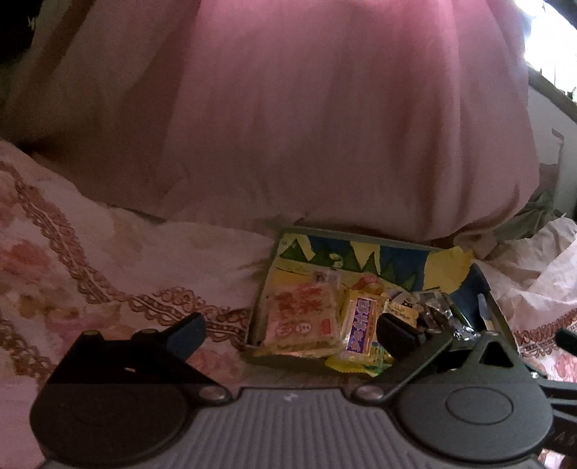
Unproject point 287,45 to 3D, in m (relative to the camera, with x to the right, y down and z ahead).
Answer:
(-0.009, -0.417, 0.427)

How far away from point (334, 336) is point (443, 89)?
0.464m

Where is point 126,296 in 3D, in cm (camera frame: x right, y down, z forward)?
(-21.2, 5.8, 29.5)

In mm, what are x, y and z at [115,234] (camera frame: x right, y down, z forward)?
(-284, -27, 364)

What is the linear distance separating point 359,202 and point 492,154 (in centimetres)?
31.9

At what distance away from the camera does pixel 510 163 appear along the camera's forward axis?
40.8 cm

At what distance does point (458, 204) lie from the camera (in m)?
0.480

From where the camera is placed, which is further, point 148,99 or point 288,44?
point 148,99

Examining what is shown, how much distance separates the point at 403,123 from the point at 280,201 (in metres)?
0.308

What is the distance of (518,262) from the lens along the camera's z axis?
446 mm

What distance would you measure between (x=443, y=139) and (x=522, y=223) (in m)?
0.444

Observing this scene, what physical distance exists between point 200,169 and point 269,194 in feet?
0.550

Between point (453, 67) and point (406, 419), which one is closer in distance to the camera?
point (406, 419)

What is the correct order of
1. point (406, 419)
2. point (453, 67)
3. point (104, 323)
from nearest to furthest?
1. point (406, 419)
2. point (104, 323)
3. point (453, 67)

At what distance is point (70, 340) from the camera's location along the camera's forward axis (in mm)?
221

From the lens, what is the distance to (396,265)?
0.440 metres

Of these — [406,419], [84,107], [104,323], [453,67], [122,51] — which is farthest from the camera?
[84,107]

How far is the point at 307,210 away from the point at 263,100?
25.2 centimetres

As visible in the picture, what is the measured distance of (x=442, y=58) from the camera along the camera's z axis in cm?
33.7

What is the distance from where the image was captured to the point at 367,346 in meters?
0.243

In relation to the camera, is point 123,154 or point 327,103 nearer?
point 327,103

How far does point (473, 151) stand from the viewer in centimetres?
42.1

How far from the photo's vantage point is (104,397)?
0.049 m
